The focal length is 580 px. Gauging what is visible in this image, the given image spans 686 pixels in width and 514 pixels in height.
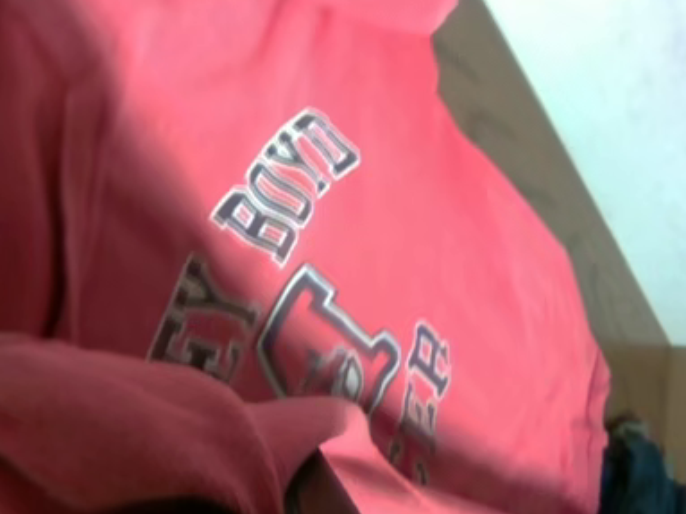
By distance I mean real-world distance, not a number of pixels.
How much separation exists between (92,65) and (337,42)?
0.471ft

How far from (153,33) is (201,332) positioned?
116 millimetres

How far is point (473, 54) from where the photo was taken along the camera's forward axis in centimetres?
45.6

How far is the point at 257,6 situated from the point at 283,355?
158 millimetres

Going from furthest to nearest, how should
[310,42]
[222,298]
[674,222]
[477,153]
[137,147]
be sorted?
[674,222]
[477,153]
[310,42]
[222,298]
[137,147]

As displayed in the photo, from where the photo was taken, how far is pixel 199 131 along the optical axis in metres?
0.22

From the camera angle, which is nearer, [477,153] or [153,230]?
[153,230]

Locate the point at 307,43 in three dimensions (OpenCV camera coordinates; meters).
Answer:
(-0.018, -0.103, 0.278)

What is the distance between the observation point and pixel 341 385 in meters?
0.30

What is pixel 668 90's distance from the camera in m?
0.50

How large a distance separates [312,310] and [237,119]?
3.92 inches

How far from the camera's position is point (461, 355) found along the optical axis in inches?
16.28

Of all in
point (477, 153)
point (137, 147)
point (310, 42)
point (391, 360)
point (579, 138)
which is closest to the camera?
point (137, 147)

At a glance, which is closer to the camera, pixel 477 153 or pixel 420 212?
pixel 420 212

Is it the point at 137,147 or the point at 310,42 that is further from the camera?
the point at 310,42

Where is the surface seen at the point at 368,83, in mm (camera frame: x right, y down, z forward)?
(13, -94, 316)

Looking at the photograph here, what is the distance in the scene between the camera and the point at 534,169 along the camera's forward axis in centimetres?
55.6

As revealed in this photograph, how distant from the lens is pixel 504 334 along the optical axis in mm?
474

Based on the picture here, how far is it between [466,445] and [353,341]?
0.519 feet

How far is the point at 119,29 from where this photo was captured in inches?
7.61

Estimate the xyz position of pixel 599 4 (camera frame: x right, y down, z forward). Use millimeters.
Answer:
(182, -182, 439)

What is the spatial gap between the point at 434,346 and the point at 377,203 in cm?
10.9

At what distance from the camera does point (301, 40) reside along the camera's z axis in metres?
0.27
